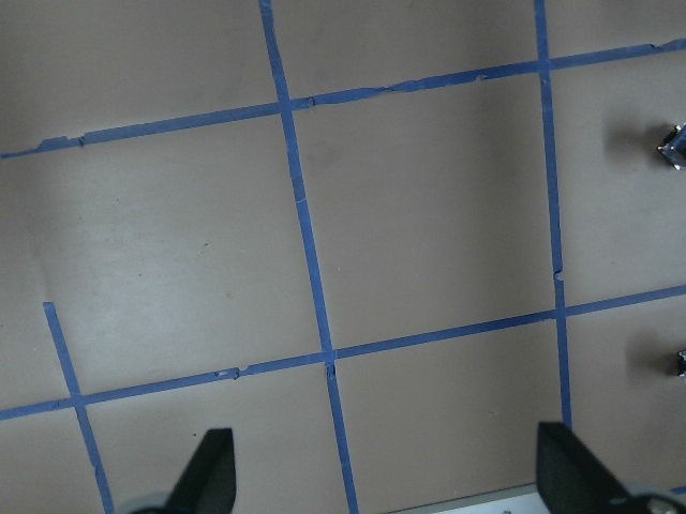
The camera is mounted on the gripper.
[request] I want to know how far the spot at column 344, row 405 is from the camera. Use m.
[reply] 0.507 m.
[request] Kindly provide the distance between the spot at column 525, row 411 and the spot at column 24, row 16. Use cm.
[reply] 59.5 cm.
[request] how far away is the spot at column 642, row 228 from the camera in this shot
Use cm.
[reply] 49.3 cm.
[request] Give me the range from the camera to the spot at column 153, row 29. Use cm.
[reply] 41.9 cm.
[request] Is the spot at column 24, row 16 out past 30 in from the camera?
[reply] No.
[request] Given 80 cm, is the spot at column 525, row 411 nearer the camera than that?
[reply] Yes.
